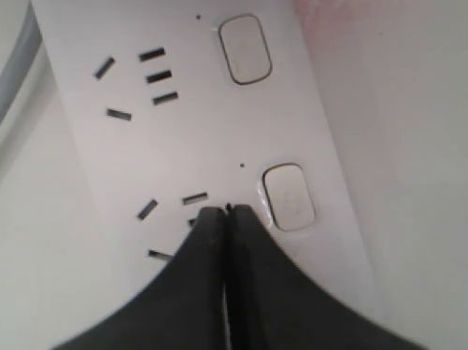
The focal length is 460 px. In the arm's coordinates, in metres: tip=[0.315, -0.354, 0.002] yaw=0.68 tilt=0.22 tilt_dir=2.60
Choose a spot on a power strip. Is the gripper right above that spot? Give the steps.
Power strip: pixel (177, 7)
Spot straight below the gripper: (235, 224)
Offset right in the picture ≈ -0.013 m
Offset up in the picture ≈ 0.065 m
Picture right, in the arm's axes = (cos(yaw), sin(yaw)) = (cos(0.68), sin(0.68)) = (0.778, 0.629)
Picture up, in the arm's axes = (-sin(yaw), cos(yaw)) = (-0.629, 0.778)
Move = offset right × picture right + offset up × picture up = -0.013 × (0.778, 0.629) + 0.065 × (-0.629, 0.778) = (-0.051, 0.042) m
Target = tip + move = (0.315, -0.354) + (-0.051, 0.042) = (0.264, -0.312) m
Length of the move = √((-0.051)² + 0.042²) = 0.066 m
Lined up (within 0.02 m)? 0.066 ≥ 0.02, so no
